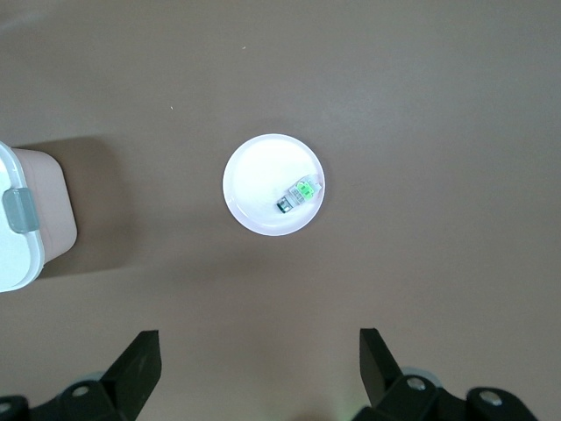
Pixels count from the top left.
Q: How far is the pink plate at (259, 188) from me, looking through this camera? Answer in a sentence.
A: The estimated depth of the pink plate at (259, 188) from the camera is 621mm.
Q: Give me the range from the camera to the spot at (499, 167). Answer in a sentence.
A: The distance between the lens and the spot at (499, 167) is 611mm.
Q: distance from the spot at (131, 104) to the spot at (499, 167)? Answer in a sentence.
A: As the crow flies, the spot at (131, 104) to the spot at (499, 167) is 677mm.
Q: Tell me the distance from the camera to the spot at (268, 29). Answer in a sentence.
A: The distance from the camera to the spot at (268, 29) is 583mm.
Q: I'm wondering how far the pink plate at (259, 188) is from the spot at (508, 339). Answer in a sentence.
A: The distance of the spot at (508, 339) from the pink plate at (259, 188) is about 577mm.
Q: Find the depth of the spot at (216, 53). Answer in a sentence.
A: From where the picture was taken, the spot at (216, 53) is about 591mm away.
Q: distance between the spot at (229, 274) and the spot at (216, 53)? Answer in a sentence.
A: The spot at (229, 274) and the spot at (216, 53) sit about 405mm from each other.
